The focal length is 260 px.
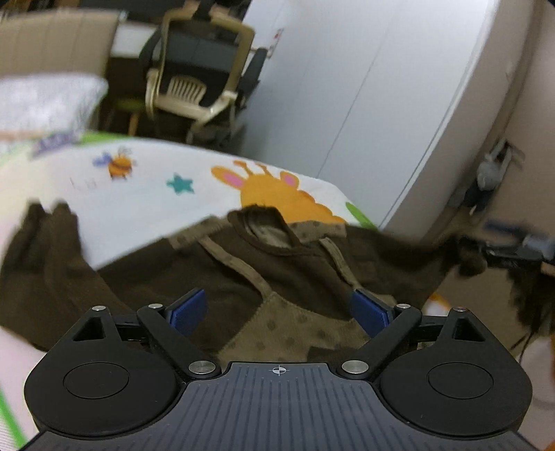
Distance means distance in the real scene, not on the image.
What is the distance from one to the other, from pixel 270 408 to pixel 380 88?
0.985m

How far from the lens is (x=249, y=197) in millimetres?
402

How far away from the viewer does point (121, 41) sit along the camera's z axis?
82.6 cm

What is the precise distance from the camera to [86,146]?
312mm

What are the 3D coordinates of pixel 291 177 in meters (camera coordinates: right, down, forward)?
(0.022, -0.103, 0.504)

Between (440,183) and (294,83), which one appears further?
(294,83)

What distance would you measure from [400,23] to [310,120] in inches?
23.62

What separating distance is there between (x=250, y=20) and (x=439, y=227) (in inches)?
61.01

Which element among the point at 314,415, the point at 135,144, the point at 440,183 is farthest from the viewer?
the point at 440,183

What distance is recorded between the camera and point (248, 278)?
9.40 inches

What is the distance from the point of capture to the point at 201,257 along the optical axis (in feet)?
0.784

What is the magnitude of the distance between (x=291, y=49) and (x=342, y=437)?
1490mm

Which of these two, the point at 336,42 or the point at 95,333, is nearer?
the point at 95,333

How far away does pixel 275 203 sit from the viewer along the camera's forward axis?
41.9 cm

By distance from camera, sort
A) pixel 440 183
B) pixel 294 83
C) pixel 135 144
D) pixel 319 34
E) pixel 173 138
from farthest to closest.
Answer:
pixel 173 138
pixel 294 83
pixel 319 34
pixel 440 183
pixel 135 144

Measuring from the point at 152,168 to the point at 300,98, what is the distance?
0.988 m

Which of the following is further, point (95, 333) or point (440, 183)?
point (440, 183)

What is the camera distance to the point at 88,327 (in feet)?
0.236

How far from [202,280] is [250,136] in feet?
4.661

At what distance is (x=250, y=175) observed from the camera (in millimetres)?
444

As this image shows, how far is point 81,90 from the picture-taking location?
1.940 feet

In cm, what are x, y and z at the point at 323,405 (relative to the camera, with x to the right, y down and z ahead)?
(0.9, 3.9, 4.7)

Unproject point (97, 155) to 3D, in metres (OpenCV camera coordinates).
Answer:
(-0.274, -0.112, 0.308)
